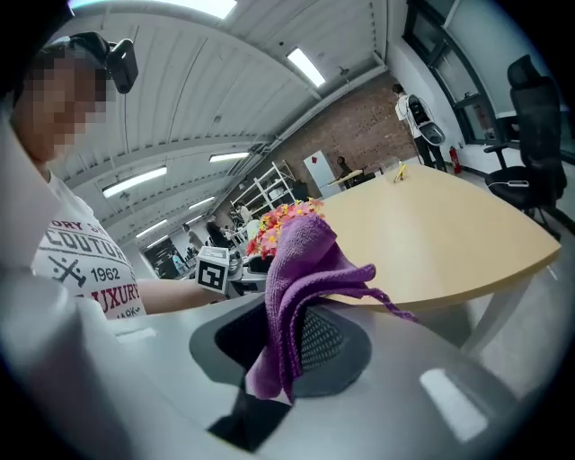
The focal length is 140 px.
What's the range from the camera to the spot at [368, 146]? Measure in feet. Digits only.
9.6

Is the spot at [340, 184] more than 20 feet from where the picture was taken?
no

Give me the direct distance from the spot at [172, 183] to the spot at [225, 282]. Measure in feet. Digits only.
15.0

How far is the spot at [404, 199] from where the picture was taken? Measure in feet. Digits only.
1.3

ok so the spot at [225, 282] and the spot at [389, 170], which one is further away from the camera in this shot
spot at [389, 170]

Which of these is closer to the viewer: the spot at [172, 183] or the spot at [244, 191]?
spot at [172, 183]

Taking depth into account, what's the distance between the spot at [368, 146] and the spot at [244, 191]? Measure in feet. Digits only.
15.4

